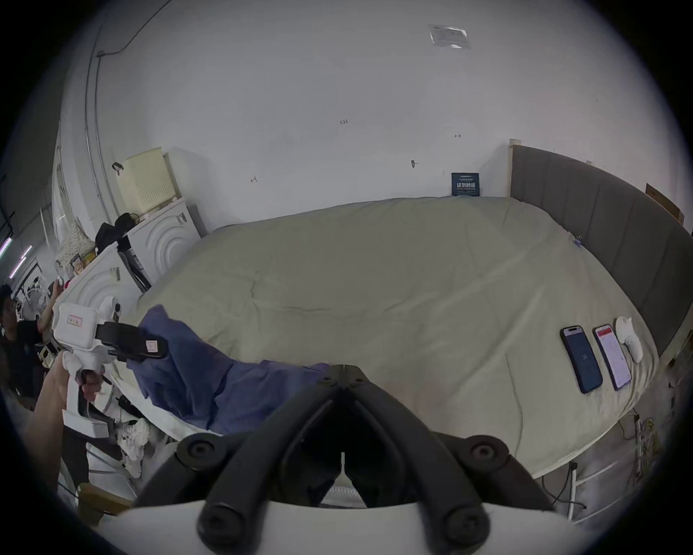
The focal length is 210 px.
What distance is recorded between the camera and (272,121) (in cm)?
90.9

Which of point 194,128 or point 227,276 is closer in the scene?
point 227,276

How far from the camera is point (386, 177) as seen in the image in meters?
1.05

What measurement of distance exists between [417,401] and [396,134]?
3.764 feet

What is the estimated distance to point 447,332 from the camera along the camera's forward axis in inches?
13.60

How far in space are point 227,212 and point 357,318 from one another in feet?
4.56

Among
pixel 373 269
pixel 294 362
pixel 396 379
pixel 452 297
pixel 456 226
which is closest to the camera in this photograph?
pixel 396 379

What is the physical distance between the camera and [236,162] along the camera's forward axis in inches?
42.46

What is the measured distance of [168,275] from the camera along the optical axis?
840 millimetres

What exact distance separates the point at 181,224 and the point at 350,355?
4.989ft

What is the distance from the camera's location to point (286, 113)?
34.57 inches

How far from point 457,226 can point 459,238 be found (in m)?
0.10

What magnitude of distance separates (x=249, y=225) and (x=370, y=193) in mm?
773

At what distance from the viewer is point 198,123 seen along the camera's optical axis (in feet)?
2.94

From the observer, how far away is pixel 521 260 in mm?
431

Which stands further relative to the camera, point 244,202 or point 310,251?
point 244,202

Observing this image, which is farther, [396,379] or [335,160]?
[335,160]

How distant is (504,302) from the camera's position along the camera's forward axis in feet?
1.17

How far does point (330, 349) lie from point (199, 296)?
0.53 meters

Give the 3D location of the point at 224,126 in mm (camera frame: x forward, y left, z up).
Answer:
(922, 781, 967)

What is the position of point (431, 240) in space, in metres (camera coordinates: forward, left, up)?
(0.603, -0.265, 0.117)

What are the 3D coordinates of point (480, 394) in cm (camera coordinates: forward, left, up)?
(24.1, -20.8, -18.0)

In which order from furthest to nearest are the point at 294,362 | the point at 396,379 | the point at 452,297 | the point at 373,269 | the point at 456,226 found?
the point at 456,226, the point at 373,269, the point at 452,297, the point at 294,362, the point at 396,379
